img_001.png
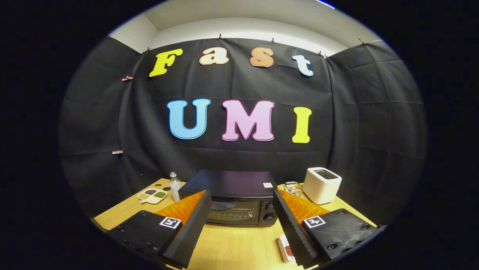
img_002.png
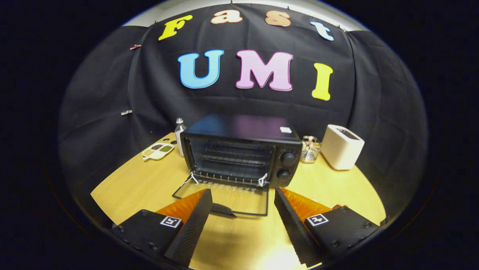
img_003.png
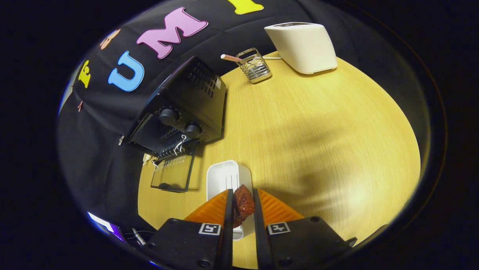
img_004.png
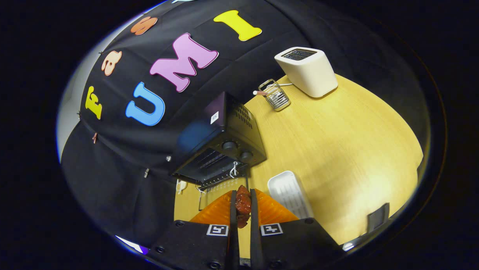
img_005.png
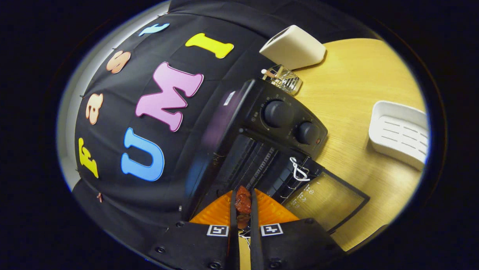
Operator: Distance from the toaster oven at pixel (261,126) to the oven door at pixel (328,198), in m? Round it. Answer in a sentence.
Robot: From the oven door at pixel (328,198) to the toaster oven at pixel (261,126) it is 0.19 m.
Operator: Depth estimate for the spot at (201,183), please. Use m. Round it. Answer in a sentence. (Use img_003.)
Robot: The spot at (201,183) sits 0.27 m from the camera.
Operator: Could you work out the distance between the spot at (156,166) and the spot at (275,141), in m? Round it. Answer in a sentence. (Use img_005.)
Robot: The estimated distance from the spot at (275,141) to the spot at (156,166) is 0.70 m.
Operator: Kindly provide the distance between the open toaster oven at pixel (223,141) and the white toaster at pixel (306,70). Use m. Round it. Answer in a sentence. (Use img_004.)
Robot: A straight line from the open toaster oven at pixel (223,141) to the white toaster at pixel (306,70) would be 0.31 m long.
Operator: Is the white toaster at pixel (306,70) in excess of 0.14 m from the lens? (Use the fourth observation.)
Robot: yes
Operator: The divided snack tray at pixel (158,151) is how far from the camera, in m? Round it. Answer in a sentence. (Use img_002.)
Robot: The camera is separated from the divided snack tray at pixel (158,151) by 0.54 m.
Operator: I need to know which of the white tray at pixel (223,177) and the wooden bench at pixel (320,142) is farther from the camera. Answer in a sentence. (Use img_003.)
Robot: As for the white tray at pixel (223,177) and the wooden bench at pixel (320,142), the farther away is the white tray.
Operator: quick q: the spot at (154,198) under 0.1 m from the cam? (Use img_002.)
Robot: no
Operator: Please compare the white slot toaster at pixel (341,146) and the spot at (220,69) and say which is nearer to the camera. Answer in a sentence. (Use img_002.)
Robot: When the white slot toaster at pixel (341,146) and the spot at (220,69) are compared by distance to the camera, the closer is the white slot toaster at pixel (341,146).
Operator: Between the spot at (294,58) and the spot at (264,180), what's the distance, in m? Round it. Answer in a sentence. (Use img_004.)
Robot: The actual distance between the spot at (294,58) and the spot at (264,180) is close to 0.45 m.
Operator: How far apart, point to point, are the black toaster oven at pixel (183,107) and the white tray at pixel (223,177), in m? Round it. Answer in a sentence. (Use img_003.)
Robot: The estimated distance from the white tray at pixel (223,177) to the black toaster oven at pixel (183,107) is 0.17 m.
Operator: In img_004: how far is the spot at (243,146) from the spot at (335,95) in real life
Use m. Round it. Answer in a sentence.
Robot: The direct distance between the spot at (335,95) and the spot at (243,146) works out to 0.37 m.
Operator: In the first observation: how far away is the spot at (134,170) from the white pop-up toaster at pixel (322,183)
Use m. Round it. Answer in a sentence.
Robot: The Euclidean distance from the white pop-up toaster at pixel (322,183) to the spot at (134,170) measures 1.29 m.
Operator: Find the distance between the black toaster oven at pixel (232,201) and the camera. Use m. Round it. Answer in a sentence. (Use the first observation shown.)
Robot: The camera is separated from the black toaster oven at pixel (232,201) by 0.34 m.
